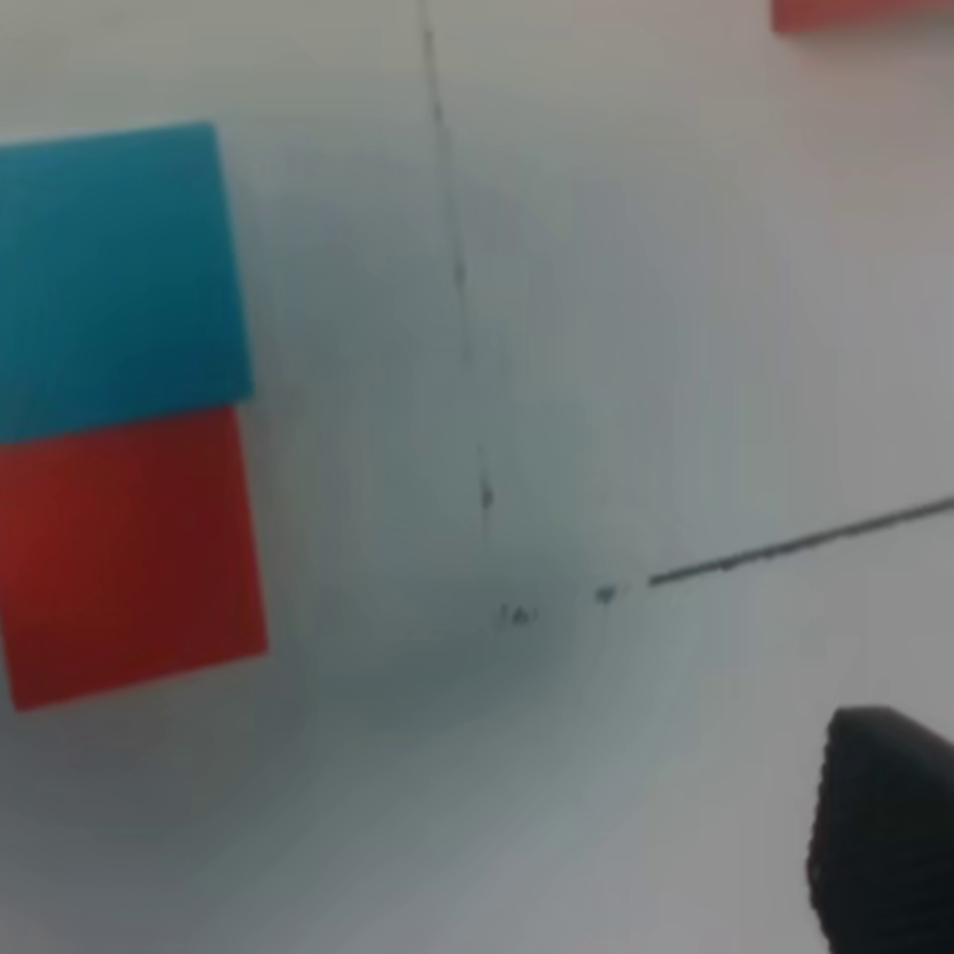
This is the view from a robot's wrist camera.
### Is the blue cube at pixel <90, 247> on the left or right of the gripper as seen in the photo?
Left, no doubt.

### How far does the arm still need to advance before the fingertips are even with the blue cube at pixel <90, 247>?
Something like 8.3 centimetres.

